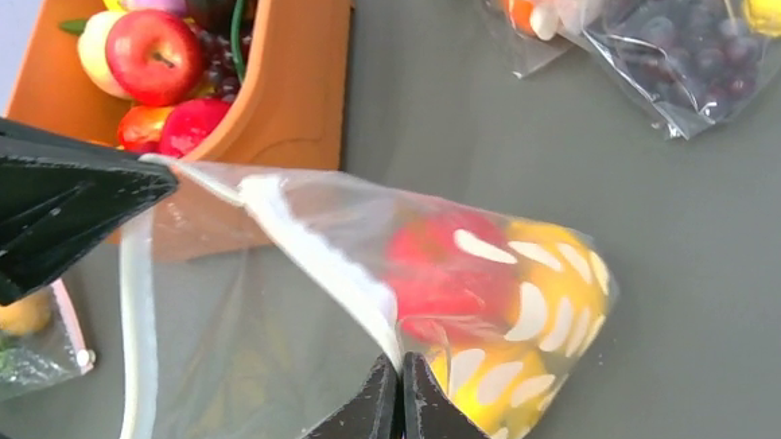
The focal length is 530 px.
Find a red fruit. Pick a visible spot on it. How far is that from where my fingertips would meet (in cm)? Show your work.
Where the fingertips would meet: pixel (401, 363), depth ≈ 14.9 cm
Red fruit: pixel (155, 61), depth ≈ 43.8 cm
Forward = object depth - fingertip depth = 43.8 - 14.9 = 28.9 cm
Right of the fingertips ≈ -21.4 cm
Down from the fingertips ≈ -21.3 cm
Distance = √(forward² + right² + down²) = √(28.9² + (-21.4)² + (-21.3)²) = 41.8 cm
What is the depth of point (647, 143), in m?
0.414
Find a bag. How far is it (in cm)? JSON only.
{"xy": [691, 37], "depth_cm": 35.9}
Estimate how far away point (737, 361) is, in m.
0.343
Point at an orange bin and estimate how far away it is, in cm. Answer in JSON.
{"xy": [284, 119], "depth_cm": 39.7}
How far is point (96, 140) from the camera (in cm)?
53.0
